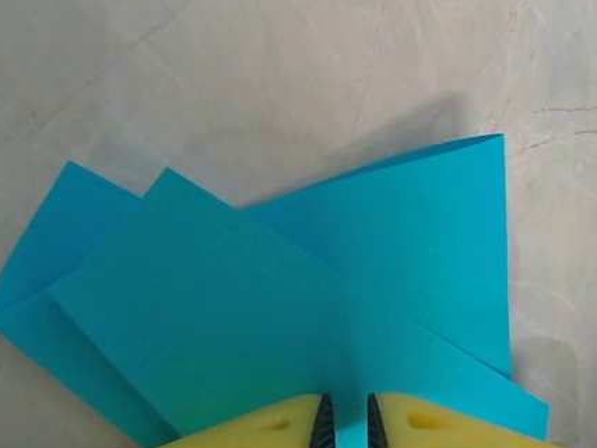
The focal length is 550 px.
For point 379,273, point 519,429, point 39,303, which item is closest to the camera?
point 39,303

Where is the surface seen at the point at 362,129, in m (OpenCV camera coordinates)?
(0.010, -0.015, 0.085)

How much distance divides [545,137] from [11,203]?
0.09 meters

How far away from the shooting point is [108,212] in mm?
68

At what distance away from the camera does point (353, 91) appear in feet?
0.27

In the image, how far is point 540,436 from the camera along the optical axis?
11.8 centimetres

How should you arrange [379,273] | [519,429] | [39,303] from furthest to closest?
1. [519,429]
2. [379,273]
3. [39,303]

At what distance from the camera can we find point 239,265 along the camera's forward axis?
7.6 centimetres

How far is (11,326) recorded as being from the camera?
0.07m

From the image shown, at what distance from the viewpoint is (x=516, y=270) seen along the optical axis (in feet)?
0.36

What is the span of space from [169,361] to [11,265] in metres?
0.02

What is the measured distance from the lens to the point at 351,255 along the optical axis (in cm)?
8.5

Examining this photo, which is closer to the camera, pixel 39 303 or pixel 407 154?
pixel 39 303

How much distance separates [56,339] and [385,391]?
0.05 meters

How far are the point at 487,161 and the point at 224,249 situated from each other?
48 millimetres

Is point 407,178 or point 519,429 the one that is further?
point 519,429

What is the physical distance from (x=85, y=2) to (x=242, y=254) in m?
0.04

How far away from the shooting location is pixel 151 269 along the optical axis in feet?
0.23

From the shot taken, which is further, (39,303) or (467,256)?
(467,256)

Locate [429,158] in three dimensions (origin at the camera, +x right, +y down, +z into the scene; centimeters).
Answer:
(2.1, -1.1, 8.7)

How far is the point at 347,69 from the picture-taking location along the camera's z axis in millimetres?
82

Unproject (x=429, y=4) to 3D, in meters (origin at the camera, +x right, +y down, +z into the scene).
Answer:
(0.021, -0.035, 0.086)

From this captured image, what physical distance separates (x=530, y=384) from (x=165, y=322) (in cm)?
8.9
